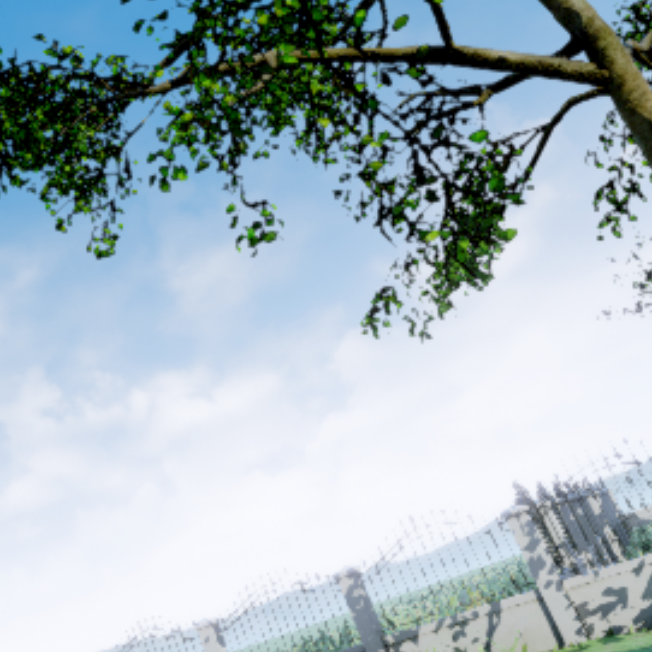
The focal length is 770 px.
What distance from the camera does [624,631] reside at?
13038mm

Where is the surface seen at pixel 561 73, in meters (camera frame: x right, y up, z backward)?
(5.75, 6.51, -22.96)

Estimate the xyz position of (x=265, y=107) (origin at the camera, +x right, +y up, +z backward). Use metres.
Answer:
(-2.36, 7.12, -26.36)

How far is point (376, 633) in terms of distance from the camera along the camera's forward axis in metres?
14.1

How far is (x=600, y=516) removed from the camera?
2814cm

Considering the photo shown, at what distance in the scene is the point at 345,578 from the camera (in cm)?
1447

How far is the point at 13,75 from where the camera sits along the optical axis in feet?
62.1

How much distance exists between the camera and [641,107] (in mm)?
22232

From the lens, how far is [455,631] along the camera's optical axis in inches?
543

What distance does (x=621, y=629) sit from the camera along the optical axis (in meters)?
13.0

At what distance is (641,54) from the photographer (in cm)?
2867
